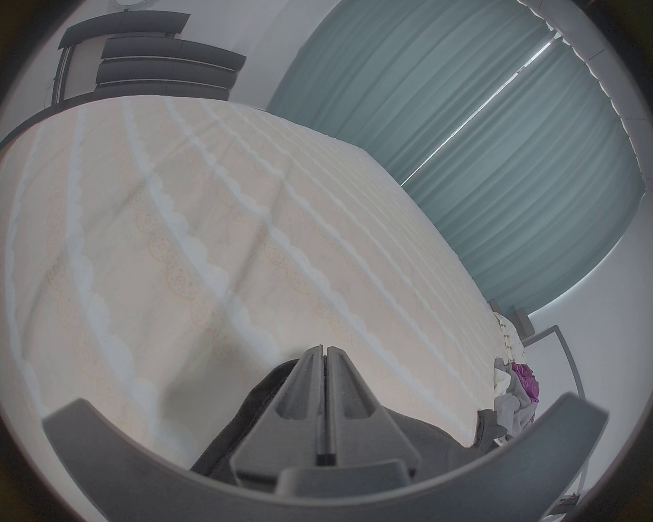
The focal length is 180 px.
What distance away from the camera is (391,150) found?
3.977 ft

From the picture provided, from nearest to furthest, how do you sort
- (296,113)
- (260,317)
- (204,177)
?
(260,317), (204,177), (296,113)

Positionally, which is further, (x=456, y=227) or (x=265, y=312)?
(x=456, y=227)

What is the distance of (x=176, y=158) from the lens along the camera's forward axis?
13.9cm

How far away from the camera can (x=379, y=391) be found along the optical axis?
0.445ft

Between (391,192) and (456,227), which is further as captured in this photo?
(456,227)

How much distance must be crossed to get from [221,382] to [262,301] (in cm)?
6.0

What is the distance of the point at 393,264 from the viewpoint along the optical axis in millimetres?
281

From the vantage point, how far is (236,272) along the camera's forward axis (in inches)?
4.75

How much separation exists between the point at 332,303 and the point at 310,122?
76.55 inches

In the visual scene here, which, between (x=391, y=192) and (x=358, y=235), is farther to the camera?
(x=391, y=192)

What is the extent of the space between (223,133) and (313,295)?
282mm

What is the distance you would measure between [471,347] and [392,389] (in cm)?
36.3

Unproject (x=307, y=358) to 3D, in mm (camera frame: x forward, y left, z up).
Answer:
(81, 9, -49)

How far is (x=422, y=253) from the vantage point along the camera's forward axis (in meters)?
0.429

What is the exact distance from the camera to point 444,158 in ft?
3.363

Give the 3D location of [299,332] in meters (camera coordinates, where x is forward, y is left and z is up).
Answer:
(0.127, 0.020, -0.054)

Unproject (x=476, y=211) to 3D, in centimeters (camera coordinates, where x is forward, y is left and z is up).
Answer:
(103.4, -112.1, 36.5)

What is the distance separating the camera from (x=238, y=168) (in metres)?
0.189

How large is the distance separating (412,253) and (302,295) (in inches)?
12.45

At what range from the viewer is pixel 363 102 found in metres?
1.152

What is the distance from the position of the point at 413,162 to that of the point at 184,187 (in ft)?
4.851

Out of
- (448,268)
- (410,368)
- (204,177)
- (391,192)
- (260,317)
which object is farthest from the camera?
(391,192)
